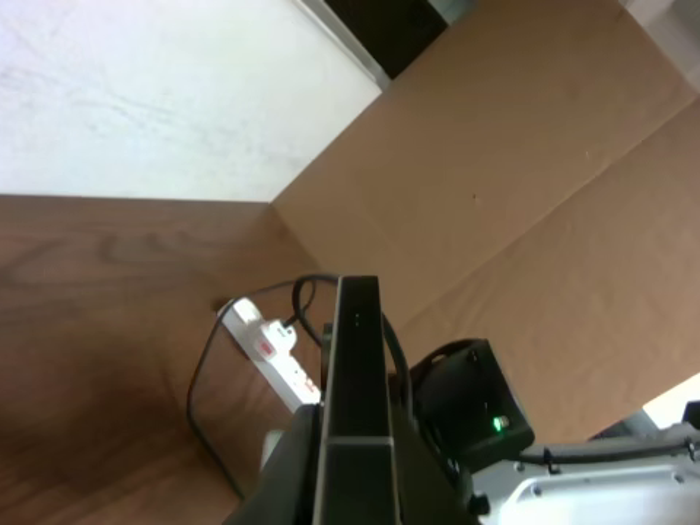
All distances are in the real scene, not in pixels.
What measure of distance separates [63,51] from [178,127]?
0.21m

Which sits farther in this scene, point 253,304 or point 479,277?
point 479,277

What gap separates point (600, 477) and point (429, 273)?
0.69 m

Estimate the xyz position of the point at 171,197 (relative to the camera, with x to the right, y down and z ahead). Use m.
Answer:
(-0.291, -0.106, 0.782)

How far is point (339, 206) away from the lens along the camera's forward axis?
1051 millimetres

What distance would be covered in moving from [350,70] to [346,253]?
0.38m

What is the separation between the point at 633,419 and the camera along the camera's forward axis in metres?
0.97

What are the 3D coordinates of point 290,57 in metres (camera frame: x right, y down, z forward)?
(-0.083, -0.290, 0.671)

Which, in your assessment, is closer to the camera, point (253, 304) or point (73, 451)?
point (73, 451)

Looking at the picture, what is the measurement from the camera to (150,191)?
0.72 meters

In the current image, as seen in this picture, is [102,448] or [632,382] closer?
[102,448]

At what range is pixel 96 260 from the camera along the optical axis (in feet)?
1.86

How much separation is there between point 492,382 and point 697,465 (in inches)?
6.38

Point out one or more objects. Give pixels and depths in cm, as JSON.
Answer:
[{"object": "white socket", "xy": [271, 350], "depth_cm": 64.6}, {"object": "phone", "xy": [355, 382], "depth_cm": 8.4}, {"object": "wooden counter", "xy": [26, 350], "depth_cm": 42.5}, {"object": "cardboard panel", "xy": [553, 190], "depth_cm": 89.1}]

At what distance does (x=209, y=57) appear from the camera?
0.56m

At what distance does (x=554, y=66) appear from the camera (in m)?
0.86

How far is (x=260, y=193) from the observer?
3.363ft

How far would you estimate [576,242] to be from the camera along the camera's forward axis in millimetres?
888
